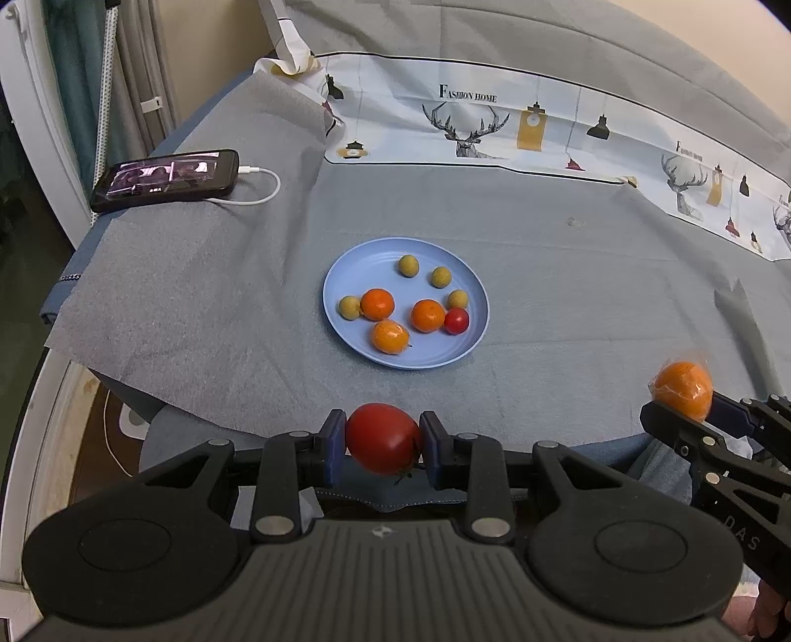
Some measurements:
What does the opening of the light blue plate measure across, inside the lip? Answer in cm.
About 18.6 cm
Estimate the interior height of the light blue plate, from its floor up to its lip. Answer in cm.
About 2.0 cm
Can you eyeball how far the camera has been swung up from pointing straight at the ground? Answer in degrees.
About 35 degrees
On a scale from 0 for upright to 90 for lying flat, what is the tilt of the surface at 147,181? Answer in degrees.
About 81 degrees
